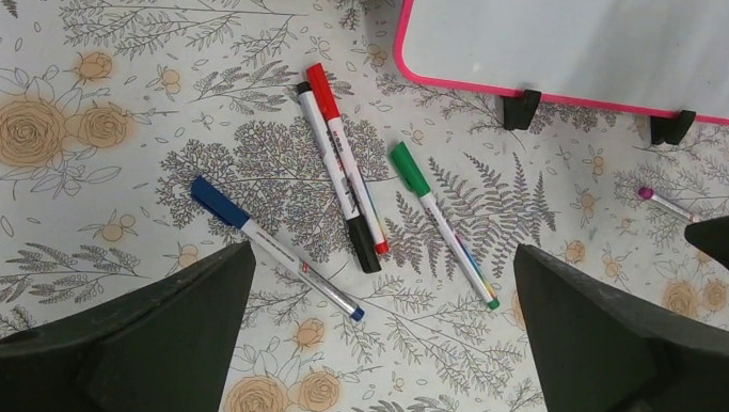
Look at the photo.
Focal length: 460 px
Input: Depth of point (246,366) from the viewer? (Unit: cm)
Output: about 30.3 centimeters
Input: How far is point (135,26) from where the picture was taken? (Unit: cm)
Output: about 30.4 centimeters
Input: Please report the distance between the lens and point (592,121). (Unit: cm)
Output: about 38.1 centimeters
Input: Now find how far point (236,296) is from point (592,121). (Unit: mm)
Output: about 353 millimeters
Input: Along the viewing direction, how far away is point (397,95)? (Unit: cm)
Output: about 34.2 centimeters
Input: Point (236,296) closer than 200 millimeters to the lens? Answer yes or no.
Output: yes
